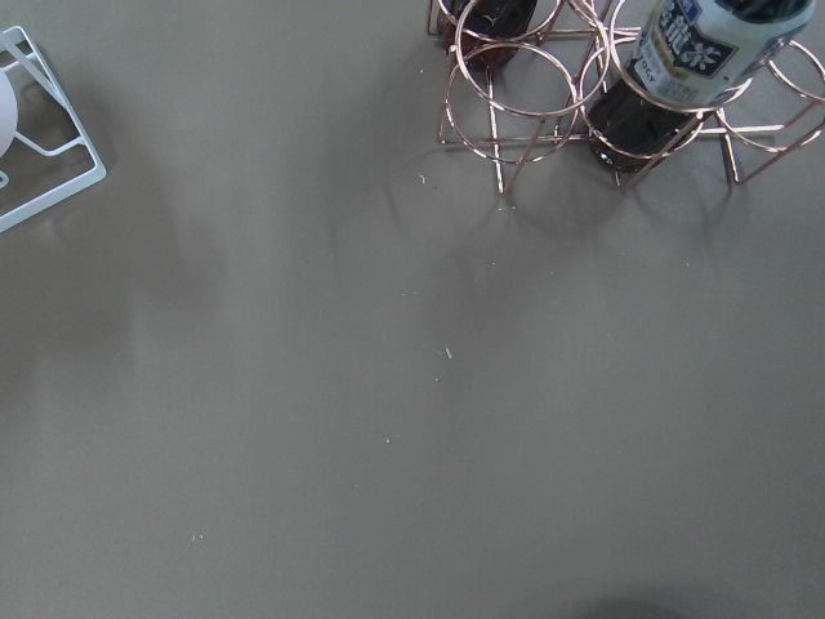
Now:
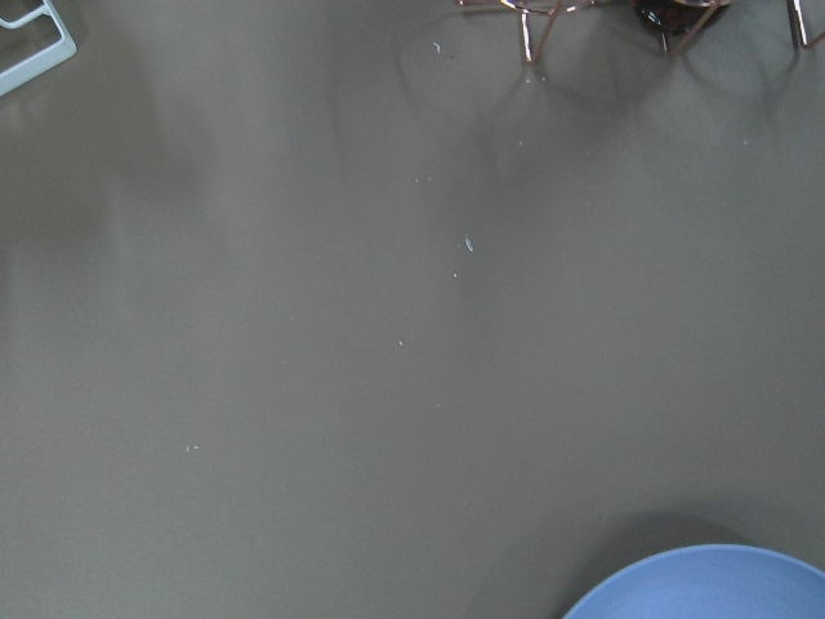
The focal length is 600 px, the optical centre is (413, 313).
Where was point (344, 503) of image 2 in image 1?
[334, 589]
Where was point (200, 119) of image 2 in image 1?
[214, 238]
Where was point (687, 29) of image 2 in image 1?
[636, 168]
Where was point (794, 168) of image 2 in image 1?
[730, 287]
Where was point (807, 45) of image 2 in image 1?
[739, 182]
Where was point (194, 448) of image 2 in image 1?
[198, 536]
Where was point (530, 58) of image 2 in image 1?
[502, 190]
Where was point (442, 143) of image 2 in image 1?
[426, 262]
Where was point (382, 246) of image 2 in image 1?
[372, 353]
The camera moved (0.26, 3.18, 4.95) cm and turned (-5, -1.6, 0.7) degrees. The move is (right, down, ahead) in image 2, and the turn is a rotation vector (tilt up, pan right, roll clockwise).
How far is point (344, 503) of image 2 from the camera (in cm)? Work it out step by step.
Match in image 1: (334, 589)
Lens distortion: small
Corrected for the turn = (334, 589) rotated by (5, 1.6, -0.7) degrees = (356, 528)
Parallax in y = 528 - 503 = 25 px
Pixels from centre = 528 - 313 = 215 px
Depth = (focal length * move down - pixels from centre * move ahead) / parallax = (600 * 3.18 - 215 * 4.95) / 25 = (1908 - 1064.25) / 25 = 843.75 / 25 = 33.8 cm
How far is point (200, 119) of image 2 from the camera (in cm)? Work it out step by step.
Match in image 1: (214, 238)
Lens distortion: small
Corrected for the turn = (214, 238) rotated by (5, 1.6, -0.7) degrees = (228, 187)
Parallax in y = 187 - 119 = 68 px
Pixels from centre = 187 - 313 = -126 px
Depth = (focal length * move down - pixels from centre * move ahead) / parallax = (600 * 3.18 - (-126) * 4.95) / 68 = (1908 - (-623.7)) / 68 = 2531.7 / 68 = 37.2 cm
